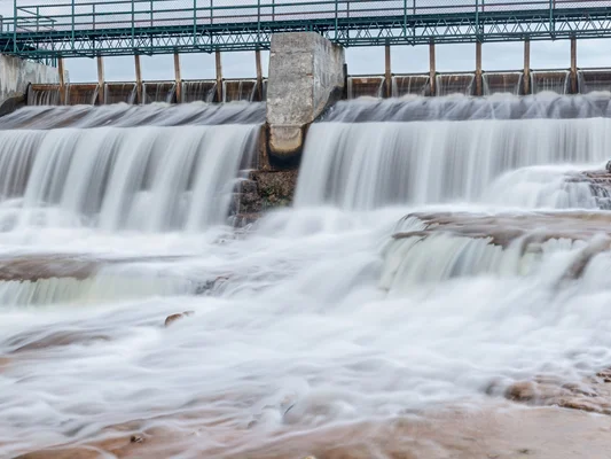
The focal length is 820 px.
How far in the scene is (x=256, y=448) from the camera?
4645mm

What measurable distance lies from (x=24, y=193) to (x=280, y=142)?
18.4ft

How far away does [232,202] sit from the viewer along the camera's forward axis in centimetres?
1577

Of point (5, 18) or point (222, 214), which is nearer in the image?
point (222, 214)

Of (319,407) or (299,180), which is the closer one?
(319,407)

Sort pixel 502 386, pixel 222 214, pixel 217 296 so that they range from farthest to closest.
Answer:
pixel 222 214 > pixel 217 296 > pixel 502 386

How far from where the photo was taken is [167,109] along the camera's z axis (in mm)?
20435

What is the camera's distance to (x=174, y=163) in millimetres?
16447

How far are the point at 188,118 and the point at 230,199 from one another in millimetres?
4148

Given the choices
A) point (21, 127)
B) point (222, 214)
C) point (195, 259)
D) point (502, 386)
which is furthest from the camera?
point (21, 127)

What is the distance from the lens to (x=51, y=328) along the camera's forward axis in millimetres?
8687

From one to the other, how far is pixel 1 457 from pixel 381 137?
11984 mm

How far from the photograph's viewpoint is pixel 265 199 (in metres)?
16.0

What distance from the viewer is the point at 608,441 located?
437 centimetres

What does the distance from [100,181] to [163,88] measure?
558 cm

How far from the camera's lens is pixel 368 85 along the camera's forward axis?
65.0 feet

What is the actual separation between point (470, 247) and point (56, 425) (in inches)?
208

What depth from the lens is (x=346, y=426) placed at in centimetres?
495

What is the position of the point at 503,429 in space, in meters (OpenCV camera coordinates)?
(1.13, 1.14, 4.66)

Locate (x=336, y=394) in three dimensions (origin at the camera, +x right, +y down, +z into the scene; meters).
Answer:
(0.21, 1.14, 5.63)

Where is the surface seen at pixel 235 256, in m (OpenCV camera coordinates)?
(-1.12, 0.43, 13.05)

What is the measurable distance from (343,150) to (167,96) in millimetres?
7180
